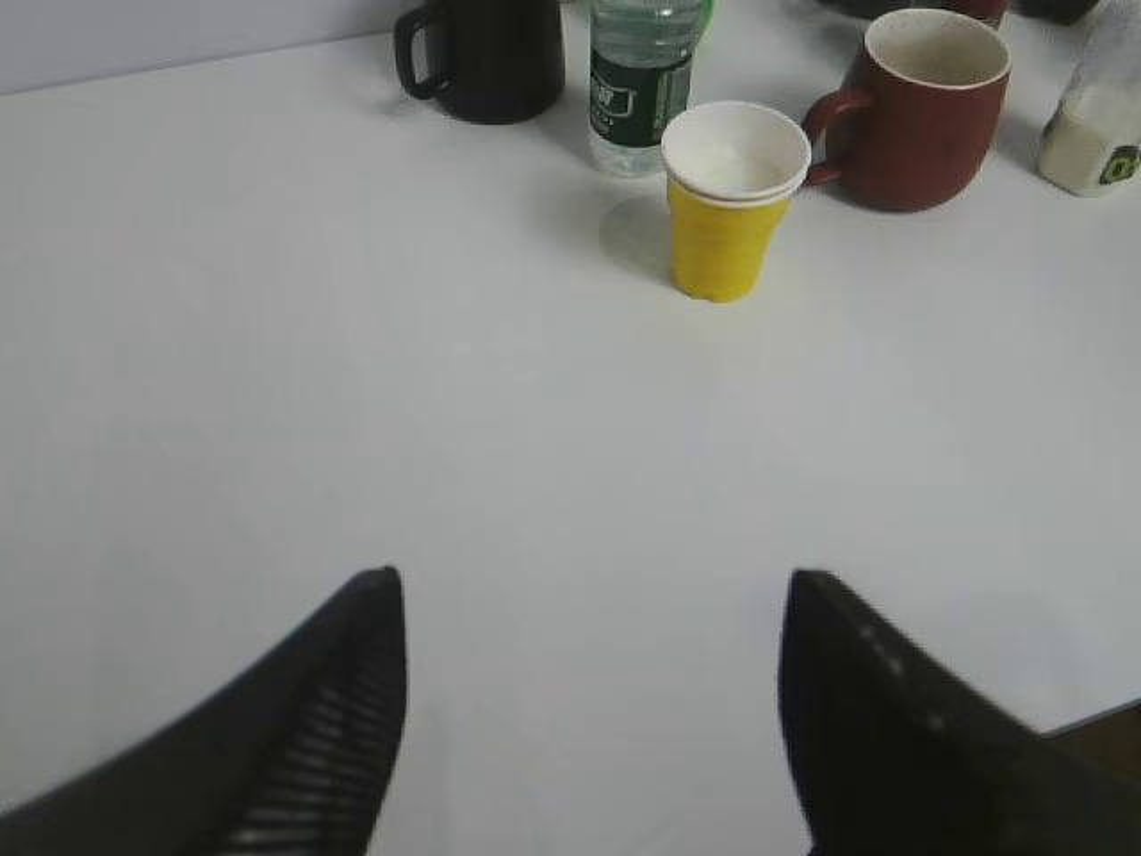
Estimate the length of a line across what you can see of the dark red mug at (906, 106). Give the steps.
Physical size ≈ 8.5 cm
Endpoints: (843, 86), (992, 135)
Apparent size = √((992 − 843)² + (135 − 86)²) = 157 px
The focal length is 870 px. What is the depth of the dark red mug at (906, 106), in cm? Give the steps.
Depth = focal length × physical size / apparent size = 870 × 8.5 / 157 = 47.1 cm
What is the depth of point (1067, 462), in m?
0.403
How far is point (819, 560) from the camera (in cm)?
37.1
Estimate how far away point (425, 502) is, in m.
0.389
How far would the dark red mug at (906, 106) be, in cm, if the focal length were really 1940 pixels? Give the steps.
Depth = focal length × physical size / apparent size = 1940 × 8.5 / 157 = 105.0 cm
